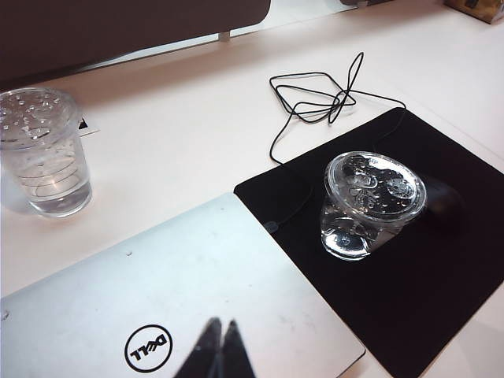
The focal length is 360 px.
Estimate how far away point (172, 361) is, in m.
0.311
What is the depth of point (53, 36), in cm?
53.4
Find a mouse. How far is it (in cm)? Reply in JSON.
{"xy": [445, 209], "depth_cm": 44.8}
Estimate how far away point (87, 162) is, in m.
0.477
